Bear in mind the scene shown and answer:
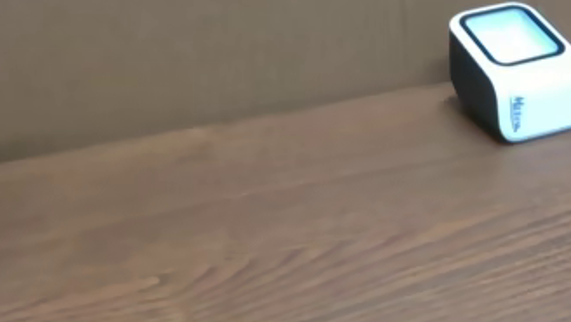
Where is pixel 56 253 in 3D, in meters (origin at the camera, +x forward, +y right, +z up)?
(0.451, -0.180, -0.073)

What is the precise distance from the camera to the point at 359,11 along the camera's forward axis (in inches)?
23.67

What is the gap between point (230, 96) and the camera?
636 millimetres

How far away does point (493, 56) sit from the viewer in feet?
1.607

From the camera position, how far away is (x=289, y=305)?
35.5 centimetres

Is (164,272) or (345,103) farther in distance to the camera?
(345,103)

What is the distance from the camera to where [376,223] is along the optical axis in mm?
418

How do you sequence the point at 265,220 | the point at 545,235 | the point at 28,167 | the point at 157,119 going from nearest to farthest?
the point at 545,235
the point at 265,220
the point at 28,167
the point at 157,119

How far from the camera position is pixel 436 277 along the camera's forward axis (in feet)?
1.169

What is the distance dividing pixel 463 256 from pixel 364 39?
316 mm

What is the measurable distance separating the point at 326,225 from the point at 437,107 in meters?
0.221

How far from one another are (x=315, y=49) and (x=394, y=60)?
8.9cm

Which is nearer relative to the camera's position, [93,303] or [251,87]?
[93,303]

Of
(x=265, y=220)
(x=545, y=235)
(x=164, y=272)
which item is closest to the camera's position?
(x=545, y=235)

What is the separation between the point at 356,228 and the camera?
41.5 centimetres

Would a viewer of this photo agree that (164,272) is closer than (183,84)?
Yes

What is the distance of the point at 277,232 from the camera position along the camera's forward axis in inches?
16.80

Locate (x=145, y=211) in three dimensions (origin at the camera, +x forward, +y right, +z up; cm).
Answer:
(48.6, -11.9, -4.3)

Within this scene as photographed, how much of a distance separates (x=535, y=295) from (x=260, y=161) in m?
0.280

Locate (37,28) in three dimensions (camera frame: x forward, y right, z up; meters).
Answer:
(0.590, -0.254, 0.136)

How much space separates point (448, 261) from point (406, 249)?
0.100 ft

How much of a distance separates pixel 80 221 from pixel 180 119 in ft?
0.638

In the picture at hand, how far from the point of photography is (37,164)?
605 millimetres
